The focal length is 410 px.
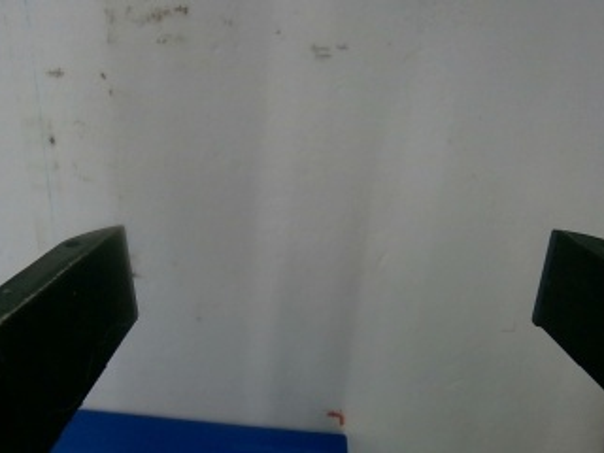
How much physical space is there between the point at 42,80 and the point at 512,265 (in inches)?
9.64

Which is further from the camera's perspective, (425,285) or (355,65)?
(425,285)

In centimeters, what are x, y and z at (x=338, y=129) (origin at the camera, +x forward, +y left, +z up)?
(19.2, -1.7, 4.5)

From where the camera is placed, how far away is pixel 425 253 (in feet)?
0.669

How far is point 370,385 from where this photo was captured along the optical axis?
0.222 m

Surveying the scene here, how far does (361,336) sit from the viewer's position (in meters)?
0.215

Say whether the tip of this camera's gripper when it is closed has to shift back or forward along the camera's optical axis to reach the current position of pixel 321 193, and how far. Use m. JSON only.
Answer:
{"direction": "forward", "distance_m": 0.085}

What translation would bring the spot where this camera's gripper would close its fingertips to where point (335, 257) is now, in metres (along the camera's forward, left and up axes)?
(0.092, -0.009, -0.008)

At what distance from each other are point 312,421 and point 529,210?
0.521 feet

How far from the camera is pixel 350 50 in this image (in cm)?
18.4

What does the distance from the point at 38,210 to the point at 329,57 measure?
0.164 m

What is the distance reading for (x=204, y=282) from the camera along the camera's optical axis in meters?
0.212

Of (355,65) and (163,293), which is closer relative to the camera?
(355,65)

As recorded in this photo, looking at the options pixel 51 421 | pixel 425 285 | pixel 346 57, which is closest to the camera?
pixel 51 421

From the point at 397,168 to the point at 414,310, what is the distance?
0.073 meters

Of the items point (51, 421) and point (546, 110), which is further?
point (546, 110)

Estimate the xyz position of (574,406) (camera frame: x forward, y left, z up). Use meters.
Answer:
(0.220, -0.146, -0.096)

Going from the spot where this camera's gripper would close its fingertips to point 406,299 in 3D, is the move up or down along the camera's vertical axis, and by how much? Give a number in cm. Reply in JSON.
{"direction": "down", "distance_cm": 2.9}

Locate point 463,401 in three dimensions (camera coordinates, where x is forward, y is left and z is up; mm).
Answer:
(222, -87, -94)

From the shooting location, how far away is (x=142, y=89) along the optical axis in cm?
19.1

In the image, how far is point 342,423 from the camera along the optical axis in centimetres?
22.8

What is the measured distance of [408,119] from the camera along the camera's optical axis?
0.190m

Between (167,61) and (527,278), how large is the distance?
0.666 ft

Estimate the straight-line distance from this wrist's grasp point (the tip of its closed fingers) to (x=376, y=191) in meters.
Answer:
0.092

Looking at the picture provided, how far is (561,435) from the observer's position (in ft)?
0.737

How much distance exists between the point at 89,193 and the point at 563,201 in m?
0.231

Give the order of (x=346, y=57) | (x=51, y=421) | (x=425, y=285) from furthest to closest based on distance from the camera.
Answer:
1. (x=425, y=285)
2. (x=346, y=57)
3. (x=51, y=421)
